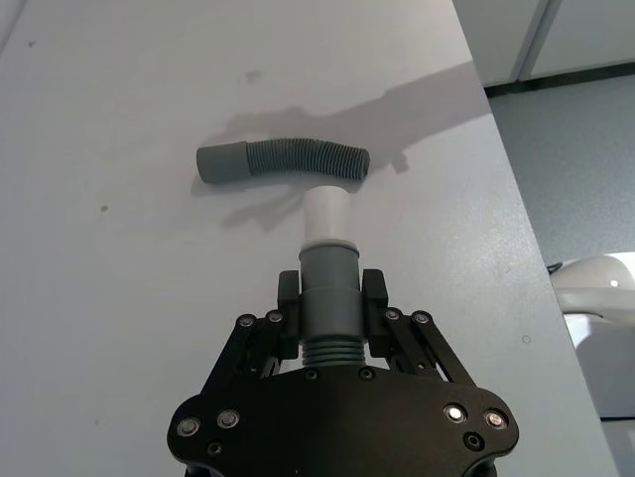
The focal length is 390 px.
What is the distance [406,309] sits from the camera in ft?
0.79

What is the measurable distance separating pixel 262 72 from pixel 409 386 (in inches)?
12.18

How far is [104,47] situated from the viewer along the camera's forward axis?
37.4cm

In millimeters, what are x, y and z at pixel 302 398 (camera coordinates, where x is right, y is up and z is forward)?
(-4, -45, 109)

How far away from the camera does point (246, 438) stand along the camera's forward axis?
0.10 meters

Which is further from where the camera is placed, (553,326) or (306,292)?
(553,326)

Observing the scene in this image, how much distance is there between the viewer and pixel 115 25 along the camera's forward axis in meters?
0.39

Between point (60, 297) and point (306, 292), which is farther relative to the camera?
point (60, 297)

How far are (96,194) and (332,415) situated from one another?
0.26 meters

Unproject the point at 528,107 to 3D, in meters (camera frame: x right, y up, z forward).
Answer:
(0.622, 0.387, 1.137)

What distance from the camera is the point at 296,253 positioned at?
0.26 meters

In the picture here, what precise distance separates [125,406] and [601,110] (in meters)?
1.38

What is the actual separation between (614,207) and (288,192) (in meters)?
1.04

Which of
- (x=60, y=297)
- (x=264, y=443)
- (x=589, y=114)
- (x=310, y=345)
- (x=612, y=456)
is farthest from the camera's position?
(x=589, y=114)

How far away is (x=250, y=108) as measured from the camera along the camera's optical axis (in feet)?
1.06

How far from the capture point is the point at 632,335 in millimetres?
587

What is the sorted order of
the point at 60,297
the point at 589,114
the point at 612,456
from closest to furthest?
the point at 612,456 < the point at 60,297 < the point at 589,114

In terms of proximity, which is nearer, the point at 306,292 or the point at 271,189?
the point at 306,292

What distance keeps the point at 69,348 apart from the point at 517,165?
43.55 inches

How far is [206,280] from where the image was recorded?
0.25 m

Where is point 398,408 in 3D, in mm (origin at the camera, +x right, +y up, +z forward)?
(22, -46, 105)

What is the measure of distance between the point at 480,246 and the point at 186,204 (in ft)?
0.68

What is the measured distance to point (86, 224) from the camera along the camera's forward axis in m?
0.28
